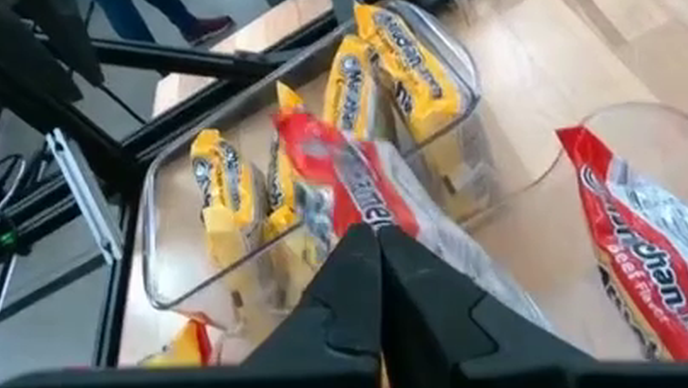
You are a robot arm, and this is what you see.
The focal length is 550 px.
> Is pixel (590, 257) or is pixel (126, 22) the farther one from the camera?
Pixel (126, 22).
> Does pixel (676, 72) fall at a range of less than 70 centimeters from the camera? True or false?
True.
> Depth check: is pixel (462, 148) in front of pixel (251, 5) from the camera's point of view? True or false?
True.
